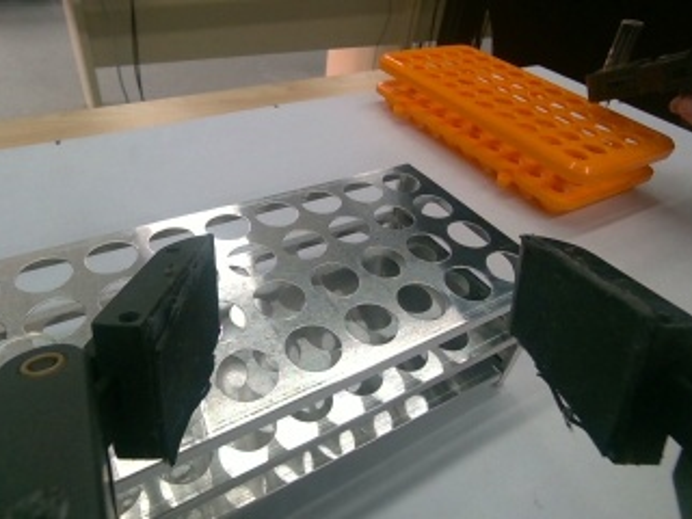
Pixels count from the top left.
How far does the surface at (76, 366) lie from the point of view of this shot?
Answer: It's 6.3 cm away.
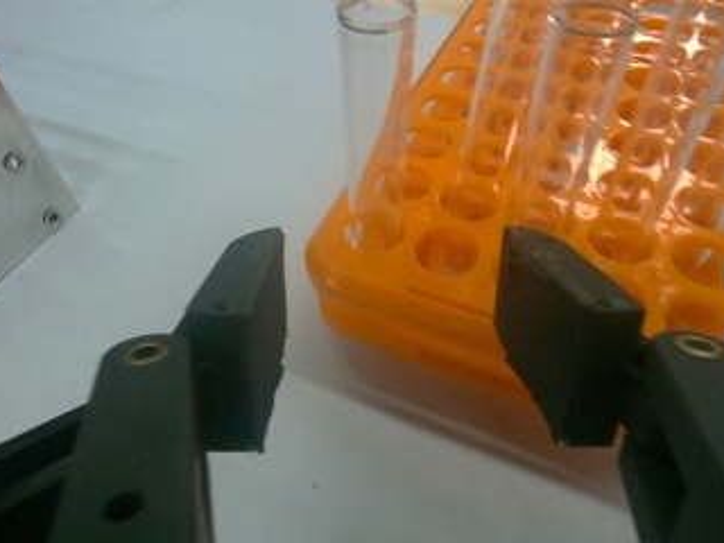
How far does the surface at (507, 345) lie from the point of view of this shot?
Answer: It's 9.7 cm away.
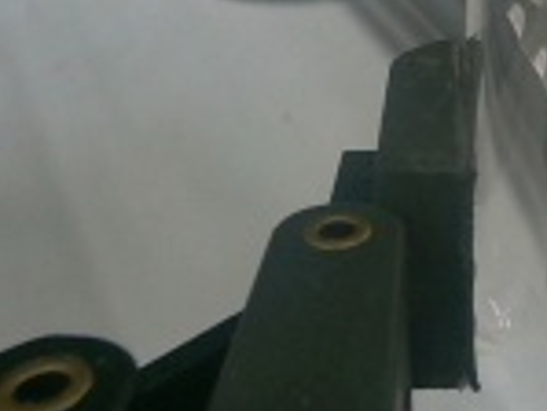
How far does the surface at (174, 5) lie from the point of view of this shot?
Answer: It's 23.9 cm away.
